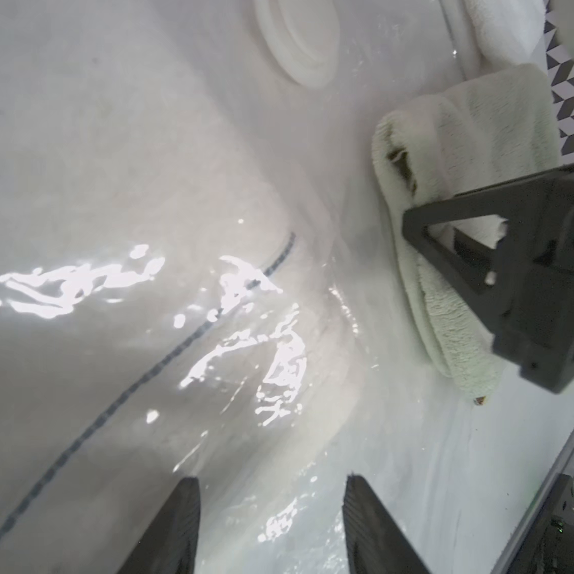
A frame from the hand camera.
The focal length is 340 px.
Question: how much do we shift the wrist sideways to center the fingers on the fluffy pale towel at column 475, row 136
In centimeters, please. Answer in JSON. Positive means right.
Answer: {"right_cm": 14.7}

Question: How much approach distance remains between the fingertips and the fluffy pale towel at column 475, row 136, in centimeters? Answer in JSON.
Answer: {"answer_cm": 16.5}

